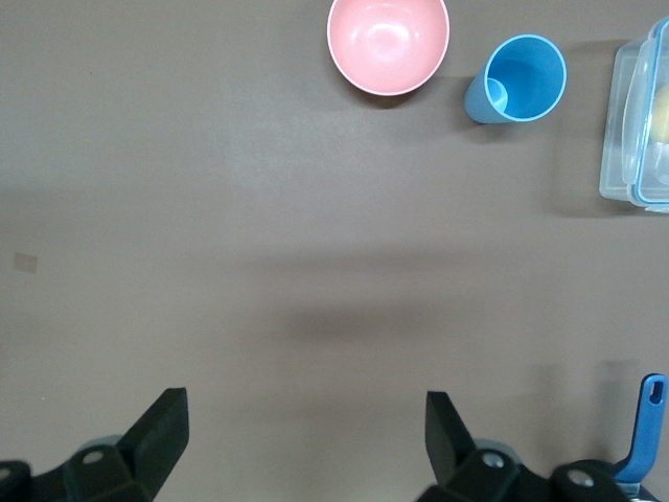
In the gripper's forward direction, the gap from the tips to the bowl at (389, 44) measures 34.8 cm.
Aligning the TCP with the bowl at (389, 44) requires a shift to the right.
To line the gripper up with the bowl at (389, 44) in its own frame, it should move 7.6 cm to the right and 26.9 cm up.
